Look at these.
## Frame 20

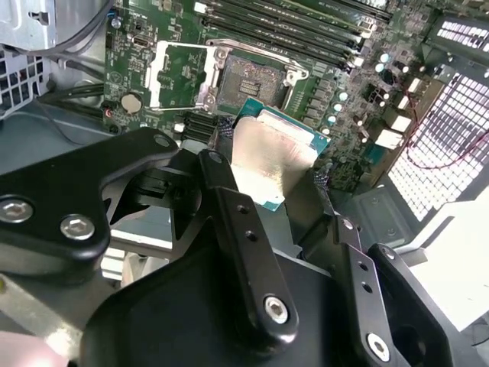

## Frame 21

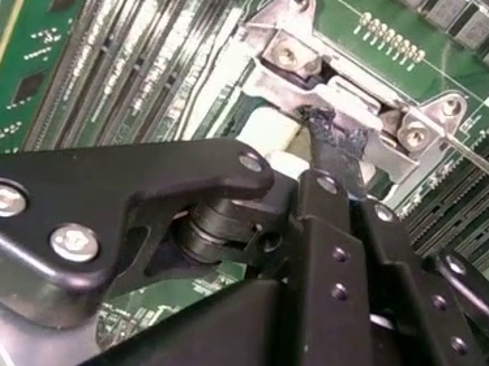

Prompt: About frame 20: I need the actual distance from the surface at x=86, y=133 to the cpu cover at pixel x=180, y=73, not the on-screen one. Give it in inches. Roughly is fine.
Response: Around 5 inches.

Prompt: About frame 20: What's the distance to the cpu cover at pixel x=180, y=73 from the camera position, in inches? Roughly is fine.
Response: It's 12 inches away.

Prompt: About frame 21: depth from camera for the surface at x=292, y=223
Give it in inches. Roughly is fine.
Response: Roughly 4 inches.

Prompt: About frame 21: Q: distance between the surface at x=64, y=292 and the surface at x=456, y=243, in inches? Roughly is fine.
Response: 6 inches

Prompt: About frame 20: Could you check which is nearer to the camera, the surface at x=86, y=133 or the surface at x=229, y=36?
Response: Closer: the surface at x=229, y=36

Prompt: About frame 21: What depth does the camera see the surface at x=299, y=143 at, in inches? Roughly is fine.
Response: I'd estimate 6 inches.

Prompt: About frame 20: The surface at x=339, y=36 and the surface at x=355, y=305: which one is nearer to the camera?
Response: The surface at x=355, y=305 is closer to the camera.

